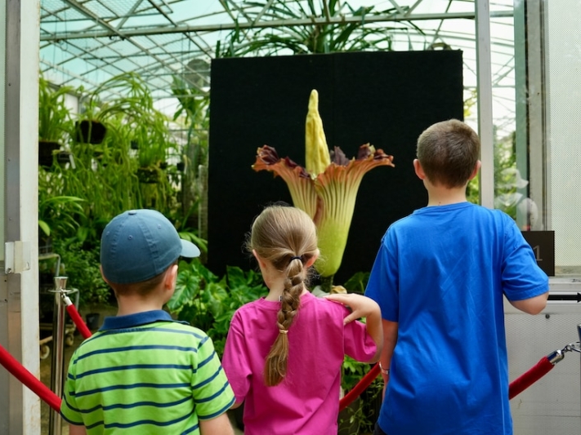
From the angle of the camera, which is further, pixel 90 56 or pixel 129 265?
pixel 90 56

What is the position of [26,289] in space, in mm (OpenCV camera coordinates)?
(-885, 241, 1772)

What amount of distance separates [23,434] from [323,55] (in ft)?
8.32

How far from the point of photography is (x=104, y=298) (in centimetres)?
421

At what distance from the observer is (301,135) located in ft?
10.8

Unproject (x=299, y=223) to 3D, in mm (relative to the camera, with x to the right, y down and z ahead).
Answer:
(18, 11, 1069)

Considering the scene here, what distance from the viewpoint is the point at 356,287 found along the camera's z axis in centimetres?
281

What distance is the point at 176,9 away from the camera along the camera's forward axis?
6.09 meters

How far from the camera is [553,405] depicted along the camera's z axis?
1.59m

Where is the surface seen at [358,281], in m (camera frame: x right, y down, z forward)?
(0.36, 0.34, 2.82)

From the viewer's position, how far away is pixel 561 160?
1574mm

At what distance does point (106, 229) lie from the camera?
0.92 meters

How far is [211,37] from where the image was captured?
24.5ft

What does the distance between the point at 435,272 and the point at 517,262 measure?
0.53ft

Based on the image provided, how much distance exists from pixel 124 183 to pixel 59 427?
9.92ft

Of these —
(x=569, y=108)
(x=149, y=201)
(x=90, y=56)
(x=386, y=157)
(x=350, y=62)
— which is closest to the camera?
(x=569, y=108)

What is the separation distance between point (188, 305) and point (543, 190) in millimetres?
1690

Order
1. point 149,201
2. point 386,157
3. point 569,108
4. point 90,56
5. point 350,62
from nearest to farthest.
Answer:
point 569,108, point 386,157, point 350,62, point 149,201, point 90,56

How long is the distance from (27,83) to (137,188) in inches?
117

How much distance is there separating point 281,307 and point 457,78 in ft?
8.45

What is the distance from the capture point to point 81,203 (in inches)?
172

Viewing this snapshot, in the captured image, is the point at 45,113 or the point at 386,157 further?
the point at 45,113

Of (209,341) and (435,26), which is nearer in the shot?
(209,341)
